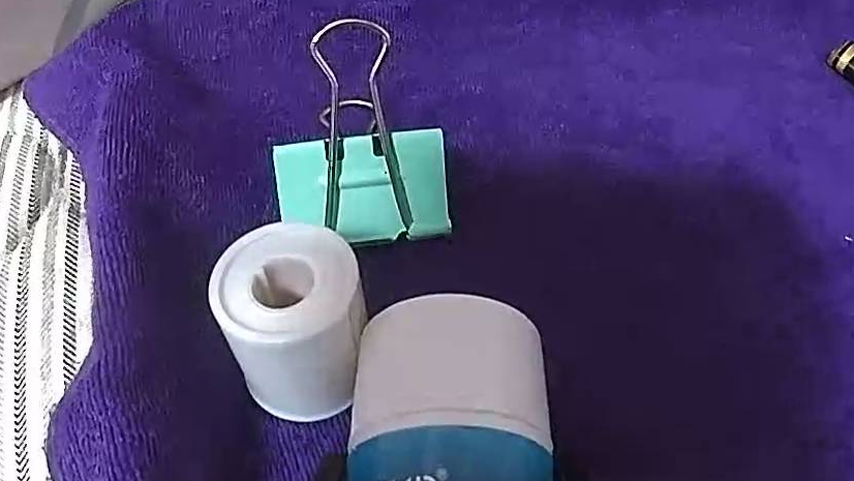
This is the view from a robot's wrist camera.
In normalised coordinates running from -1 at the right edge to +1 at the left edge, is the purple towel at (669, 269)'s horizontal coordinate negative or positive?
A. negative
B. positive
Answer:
A
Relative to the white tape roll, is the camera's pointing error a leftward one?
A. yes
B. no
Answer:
B
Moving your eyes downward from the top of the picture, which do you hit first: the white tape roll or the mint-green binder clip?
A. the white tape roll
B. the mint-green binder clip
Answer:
B
